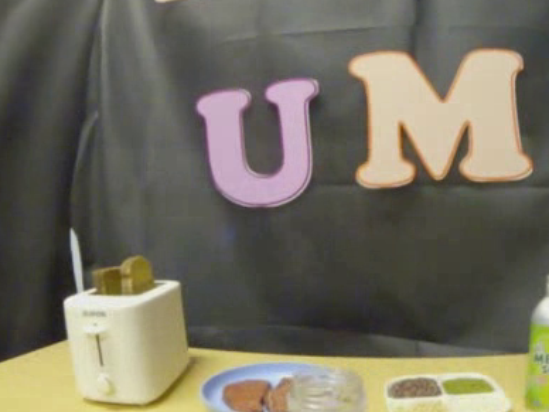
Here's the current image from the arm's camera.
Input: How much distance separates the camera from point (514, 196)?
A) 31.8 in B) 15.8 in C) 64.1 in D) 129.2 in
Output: A) 31.8 in
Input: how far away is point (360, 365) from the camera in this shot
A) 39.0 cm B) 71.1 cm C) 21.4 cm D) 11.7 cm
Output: B) 71.1 cm
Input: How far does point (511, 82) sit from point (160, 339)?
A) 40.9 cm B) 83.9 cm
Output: B) 83.9 cm
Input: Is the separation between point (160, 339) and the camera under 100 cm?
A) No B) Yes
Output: B) Yes
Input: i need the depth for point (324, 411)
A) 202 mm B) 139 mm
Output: A) 202 mm
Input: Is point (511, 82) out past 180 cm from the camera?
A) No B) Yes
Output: A) No
